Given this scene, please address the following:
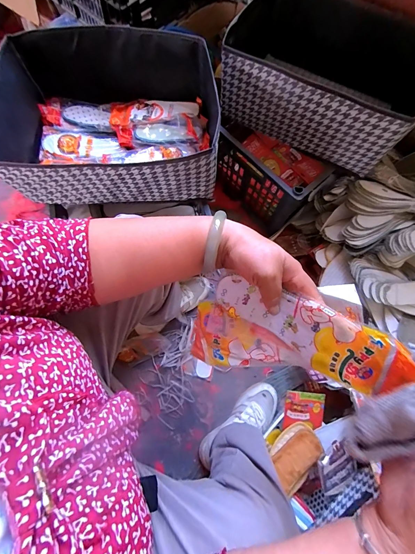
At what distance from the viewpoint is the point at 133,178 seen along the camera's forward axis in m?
0.472

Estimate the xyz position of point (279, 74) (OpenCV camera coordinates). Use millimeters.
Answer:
(146, -410, 491)

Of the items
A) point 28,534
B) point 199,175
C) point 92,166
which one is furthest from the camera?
point 199,175

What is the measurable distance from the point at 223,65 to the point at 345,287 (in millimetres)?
537

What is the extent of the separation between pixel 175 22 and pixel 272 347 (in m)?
0.974

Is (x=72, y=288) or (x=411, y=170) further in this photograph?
(x=411, y=170)

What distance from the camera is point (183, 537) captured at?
0.343 meters

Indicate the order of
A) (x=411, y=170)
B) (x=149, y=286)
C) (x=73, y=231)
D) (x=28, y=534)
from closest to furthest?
(x=28, y=534)
(x=73, y=231)
(x=149, y=286)
(x=411, y=170)

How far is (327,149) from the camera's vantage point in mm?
593

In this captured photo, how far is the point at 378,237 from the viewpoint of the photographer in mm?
676

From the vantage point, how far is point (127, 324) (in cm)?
43.5

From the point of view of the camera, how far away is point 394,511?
9.42 inches

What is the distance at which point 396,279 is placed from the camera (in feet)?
2.291

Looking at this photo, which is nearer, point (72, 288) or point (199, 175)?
point (72, 288)

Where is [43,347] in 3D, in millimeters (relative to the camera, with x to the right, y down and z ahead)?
(-157, 65, 272)

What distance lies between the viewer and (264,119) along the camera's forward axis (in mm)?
603

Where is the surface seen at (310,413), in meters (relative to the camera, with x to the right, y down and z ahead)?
(0.240, 0.309, 0.667)

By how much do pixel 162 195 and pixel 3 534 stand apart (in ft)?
1.681

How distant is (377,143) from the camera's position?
20.64 inches

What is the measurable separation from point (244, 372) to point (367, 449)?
575mm

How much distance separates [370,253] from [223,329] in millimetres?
580

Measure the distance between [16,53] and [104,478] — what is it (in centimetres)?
74.4
